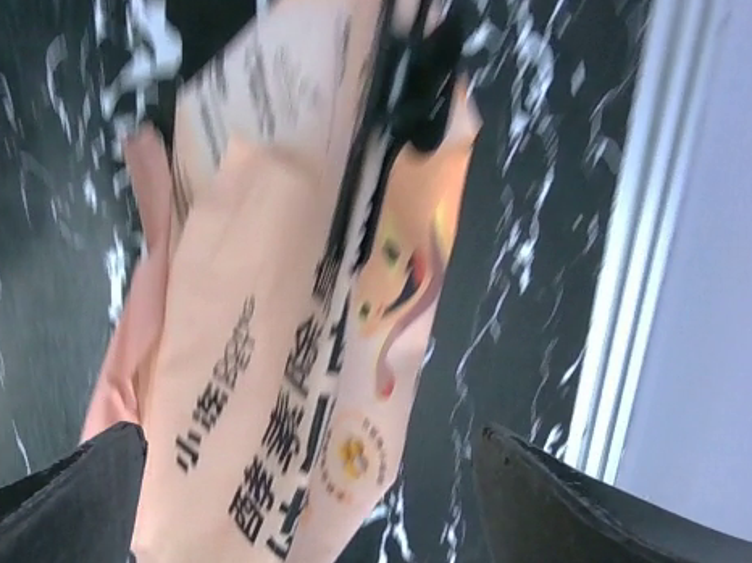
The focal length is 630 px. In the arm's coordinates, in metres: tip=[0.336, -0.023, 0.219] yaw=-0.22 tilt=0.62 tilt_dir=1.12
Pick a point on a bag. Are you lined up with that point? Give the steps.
Bag: at (267, 354)
Going straight down, the gripper lands at: (281, 365)
Offset right in the image: about -0.003 m
Offset up in the image: about 0.000 m
Image right, in the arm's axes = (cos(yaw), sin(yaw)) = (cos(-0.22), sin(-0.22)) = (0.976, -0.218)
Image up, in the arm's axes = (-sin(yaw), cos(yaw)) = (0.218, 0.976)
Move = offset right * image right + offset up * image up = -0.003 * (0.976, -0.218) + 0.000 * (0.218, 0.976) = (-0.003, 0.001) m
New position = tip + move = (0.336, -0.023) + (-0.003, 0.001) = (0.333, -0.022) m
Length of the move = sqrt((-0.003)^2 + 0.001^2) = 0.003 m
Lined up (within 0.02 m)? 0.003 < 0.02, so yes
